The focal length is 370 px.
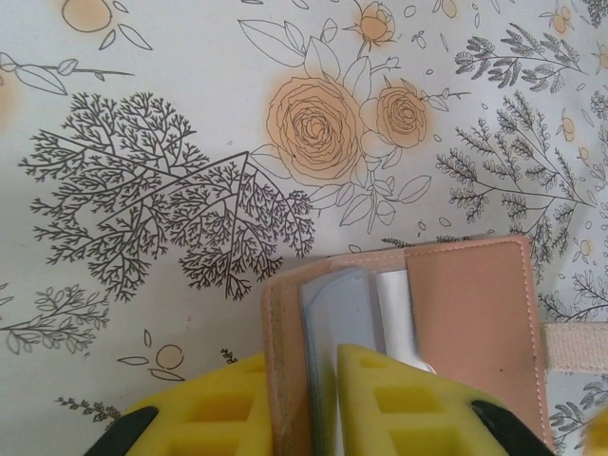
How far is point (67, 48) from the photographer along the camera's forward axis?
0.103 meters

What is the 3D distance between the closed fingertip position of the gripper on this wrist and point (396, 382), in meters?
0.028

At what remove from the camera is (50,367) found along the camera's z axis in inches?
3.74

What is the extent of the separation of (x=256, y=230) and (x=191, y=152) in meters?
0.032

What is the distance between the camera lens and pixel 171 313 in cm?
10.9

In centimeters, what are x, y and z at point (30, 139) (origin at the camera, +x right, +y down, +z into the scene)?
(-7.3, -2.4, 9.7)

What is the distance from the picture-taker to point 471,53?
0.176 m

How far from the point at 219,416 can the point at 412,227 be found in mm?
107

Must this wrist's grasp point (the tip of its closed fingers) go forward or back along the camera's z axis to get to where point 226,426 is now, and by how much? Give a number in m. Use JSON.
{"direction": "back", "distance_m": 0.035}

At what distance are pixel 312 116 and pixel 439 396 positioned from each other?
4.01 inches

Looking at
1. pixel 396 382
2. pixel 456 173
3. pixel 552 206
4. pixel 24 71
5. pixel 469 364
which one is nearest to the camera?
pixel 396 382

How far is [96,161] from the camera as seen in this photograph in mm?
104

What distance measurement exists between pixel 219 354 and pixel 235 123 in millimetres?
74

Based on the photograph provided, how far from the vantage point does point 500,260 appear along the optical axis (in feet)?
0.445

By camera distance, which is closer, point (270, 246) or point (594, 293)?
point (270, 246)

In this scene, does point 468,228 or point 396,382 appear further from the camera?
point 468,228

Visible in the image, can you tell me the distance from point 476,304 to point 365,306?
0.046 metres

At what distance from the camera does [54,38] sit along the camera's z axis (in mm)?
101

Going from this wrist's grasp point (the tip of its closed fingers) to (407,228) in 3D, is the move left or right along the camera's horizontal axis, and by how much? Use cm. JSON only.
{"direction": "right", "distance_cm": 3.9}

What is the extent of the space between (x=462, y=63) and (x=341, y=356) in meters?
0.154

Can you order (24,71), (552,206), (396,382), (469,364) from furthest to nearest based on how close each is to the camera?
(552,206)
(469,364)
(24,71)
(396,382)

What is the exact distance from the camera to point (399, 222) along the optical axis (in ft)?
0.488

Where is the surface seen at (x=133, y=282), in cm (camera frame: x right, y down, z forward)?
(-5.0, 1.5, 10.5)

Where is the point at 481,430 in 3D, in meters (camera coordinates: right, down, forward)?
(0.026, 0.031, 0.055)

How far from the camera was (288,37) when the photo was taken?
0.133m

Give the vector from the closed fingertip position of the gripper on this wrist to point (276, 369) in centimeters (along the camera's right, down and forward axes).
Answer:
(-0.7, -0.8, -2.5)
